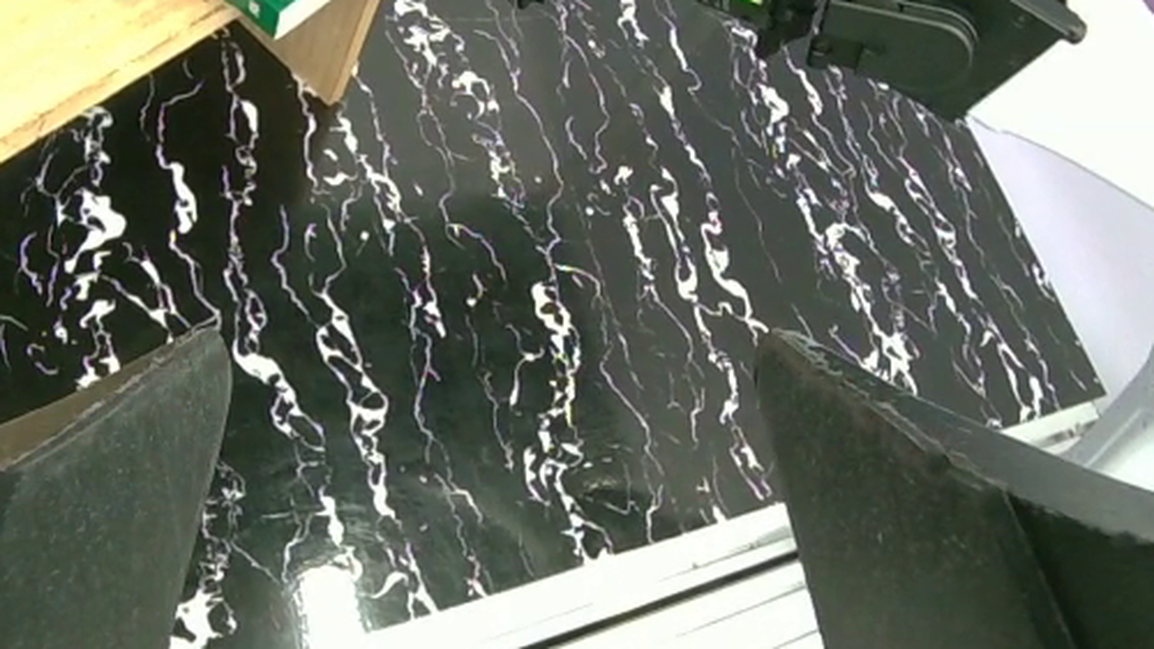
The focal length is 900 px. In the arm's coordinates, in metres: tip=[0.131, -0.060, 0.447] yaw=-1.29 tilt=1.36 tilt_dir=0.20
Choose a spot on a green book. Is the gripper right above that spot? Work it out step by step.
Green book: pixel (271, 5)
Where the gripper would land: (229, 592)
Gap right in the image ≈ -0.038 m, after correcting for the viewing angle (in raw pixels, the point is right of the landing spot)
Gap up in the image ≈ 0.229 m
Image right, in the arm's axes = (cos(yaw), sin(yaw)) = (cos(-1.29), sin(-1.29)) = (0.277, -0.961)
Image up, in the arm's axes = (-sin(yaw), cos(yaw)) = (0.961, 0.277)
Move = gap right · image right + gap up · image up = -0.038 · (0.277, -0.961) + 0.229 · (0.961, 0.277) = (0.210, 0.100) m
New position = tip + move = (0.131, -0.060) + (0.210, 0.100) = (0.341, 0.040) m
Distance to move = √(0.210² + 0.100²) = 0.233 m
Lined up (within 0.02 m)? 0.233 ≥ 0.02, so no
